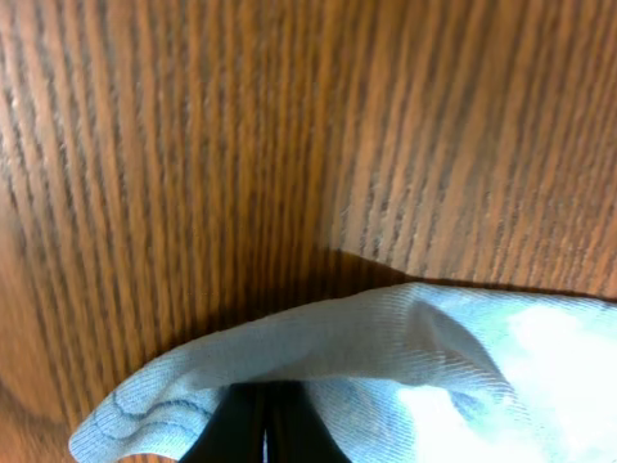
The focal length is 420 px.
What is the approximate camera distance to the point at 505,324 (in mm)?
103

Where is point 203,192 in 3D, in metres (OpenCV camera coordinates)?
(-0.020, -0.007, 0.076)

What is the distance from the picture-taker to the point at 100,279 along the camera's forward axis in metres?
0.079

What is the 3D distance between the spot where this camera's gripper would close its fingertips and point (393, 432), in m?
0.034

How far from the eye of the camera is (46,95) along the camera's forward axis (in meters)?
0.064

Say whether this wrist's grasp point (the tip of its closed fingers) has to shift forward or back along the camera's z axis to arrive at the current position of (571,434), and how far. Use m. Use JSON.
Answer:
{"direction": "forward", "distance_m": 0.030}

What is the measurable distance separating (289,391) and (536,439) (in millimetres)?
83

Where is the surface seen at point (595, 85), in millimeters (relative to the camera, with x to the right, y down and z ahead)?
(55, -28, 86)

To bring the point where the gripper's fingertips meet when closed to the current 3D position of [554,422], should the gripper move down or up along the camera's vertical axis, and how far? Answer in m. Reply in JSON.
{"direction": "down", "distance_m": 0.018}

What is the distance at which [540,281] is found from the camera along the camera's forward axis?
0.340ft

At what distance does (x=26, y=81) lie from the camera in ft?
0.205

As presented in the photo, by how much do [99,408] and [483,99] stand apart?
0.104m

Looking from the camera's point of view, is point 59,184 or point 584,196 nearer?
point 59,184

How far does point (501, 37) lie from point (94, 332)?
97 millimetres

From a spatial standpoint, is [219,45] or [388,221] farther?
[388,221]

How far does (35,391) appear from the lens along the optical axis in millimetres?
85

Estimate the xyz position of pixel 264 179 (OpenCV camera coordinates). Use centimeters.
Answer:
(-0.9, -1.0, 7.8)

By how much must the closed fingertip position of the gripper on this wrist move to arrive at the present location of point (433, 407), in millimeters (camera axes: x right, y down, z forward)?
(40, 8, 9)

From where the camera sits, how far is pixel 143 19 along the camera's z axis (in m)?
0.063

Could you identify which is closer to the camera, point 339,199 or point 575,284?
point 339,199

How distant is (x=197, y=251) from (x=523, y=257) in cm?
7.3

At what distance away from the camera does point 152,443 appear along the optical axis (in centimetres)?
9.2

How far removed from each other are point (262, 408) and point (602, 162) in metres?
0.086

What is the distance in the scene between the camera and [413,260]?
0.305 feet
